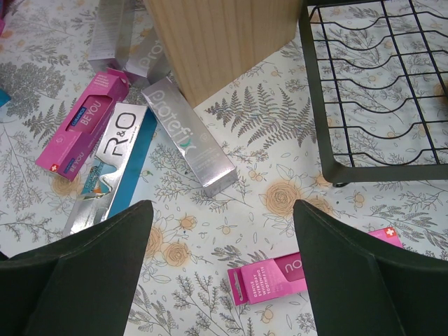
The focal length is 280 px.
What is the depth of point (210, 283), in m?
0.303
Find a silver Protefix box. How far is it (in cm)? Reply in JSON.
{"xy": [113, 31], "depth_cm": 41.9}
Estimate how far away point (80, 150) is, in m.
0.367
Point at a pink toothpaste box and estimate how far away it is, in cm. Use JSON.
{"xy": [81, 129], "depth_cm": 37.1}
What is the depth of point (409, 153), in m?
0.331
